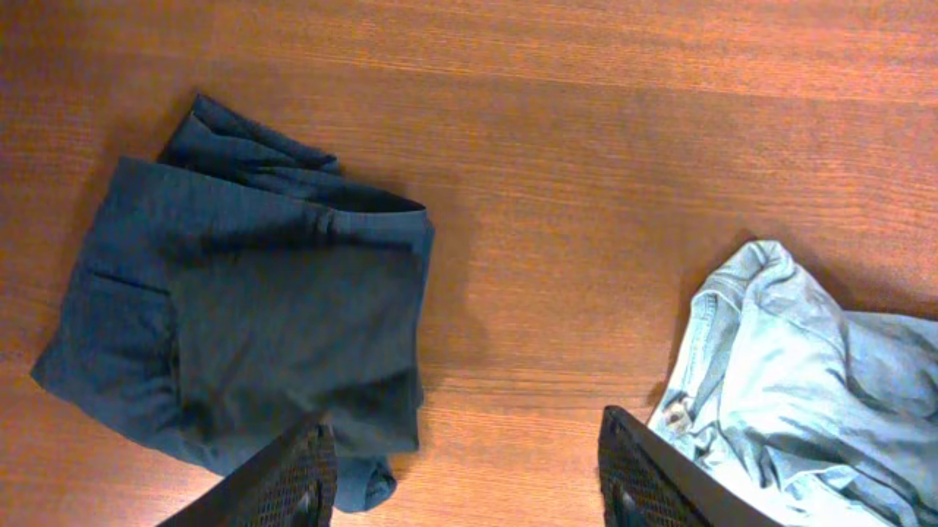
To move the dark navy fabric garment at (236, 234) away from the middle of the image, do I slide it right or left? Left
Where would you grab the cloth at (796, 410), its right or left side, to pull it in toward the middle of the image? Left
